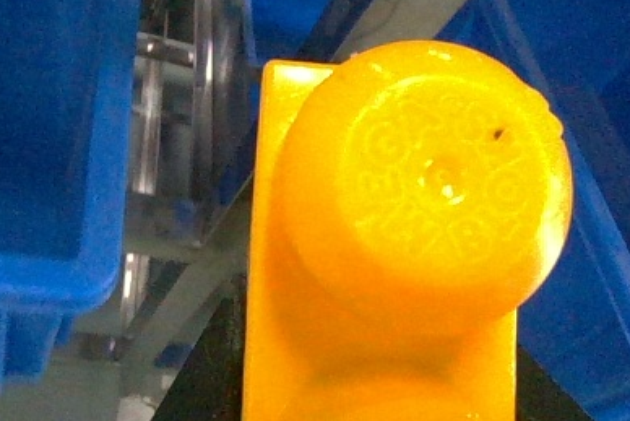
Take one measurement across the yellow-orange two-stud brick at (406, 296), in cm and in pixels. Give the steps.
Actual span: about 2.9 cm
Edges: (248, 296), (529, 297)
Span in pixels = sqrt((529 - 248)^2 + (297 - 296)^2) = 281 px
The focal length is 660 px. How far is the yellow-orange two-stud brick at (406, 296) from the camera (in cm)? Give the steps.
Distance = focal length * actual span / span in pixels = 660 * 2.9 / 281 = 6.8 cm
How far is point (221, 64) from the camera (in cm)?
66.5
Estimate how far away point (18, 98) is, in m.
0.505
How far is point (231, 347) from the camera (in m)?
0.074
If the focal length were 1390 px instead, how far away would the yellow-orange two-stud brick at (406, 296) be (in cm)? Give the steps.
Distance = focal length * actual span / span in pixels = 1390 * 2.9 / 281 = 14.3 cm
